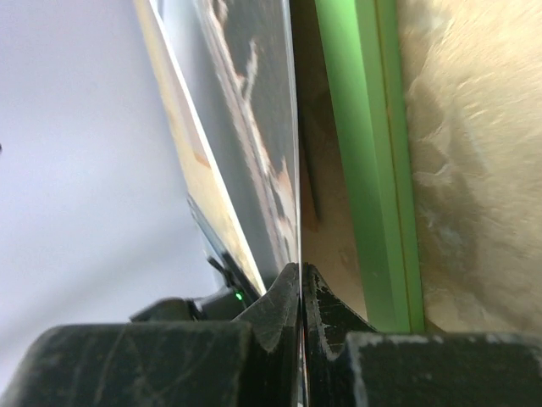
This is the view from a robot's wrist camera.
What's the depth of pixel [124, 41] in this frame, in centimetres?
57.1 cm
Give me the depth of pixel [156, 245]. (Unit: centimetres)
74.2 cm
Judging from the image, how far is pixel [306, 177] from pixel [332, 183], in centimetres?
2.6 cm
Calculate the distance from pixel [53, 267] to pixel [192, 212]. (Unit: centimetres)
25.1 cm
